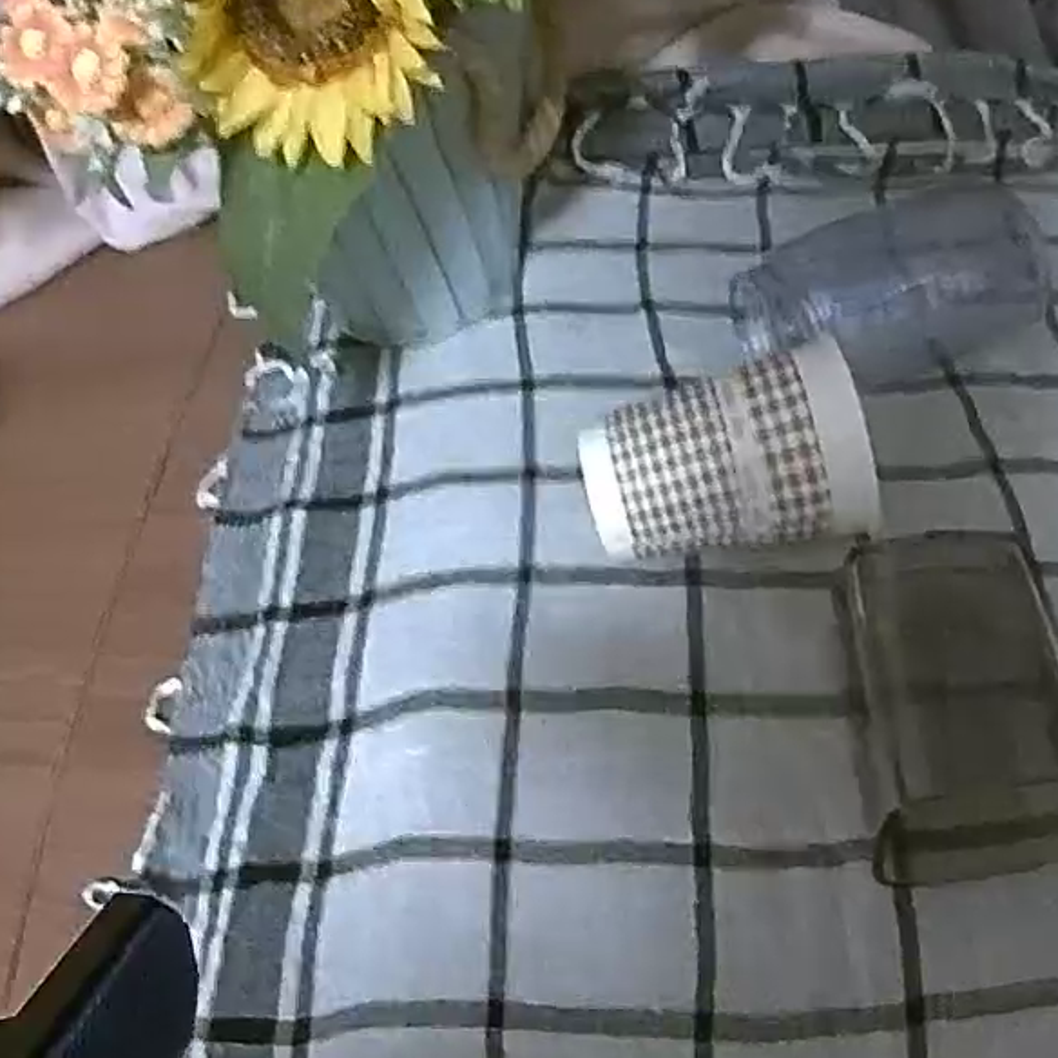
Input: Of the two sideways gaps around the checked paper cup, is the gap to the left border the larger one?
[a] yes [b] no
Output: [a]
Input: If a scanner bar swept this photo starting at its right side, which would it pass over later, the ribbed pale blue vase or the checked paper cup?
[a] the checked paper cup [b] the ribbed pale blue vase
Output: [b]
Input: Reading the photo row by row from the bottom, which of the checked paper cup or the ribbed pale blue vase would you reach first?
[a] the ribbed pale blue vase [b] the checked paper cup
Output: [b]
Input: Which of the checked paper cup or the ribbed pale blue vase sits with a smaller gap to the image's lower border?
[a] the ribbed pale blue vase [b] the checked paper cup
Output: [b]
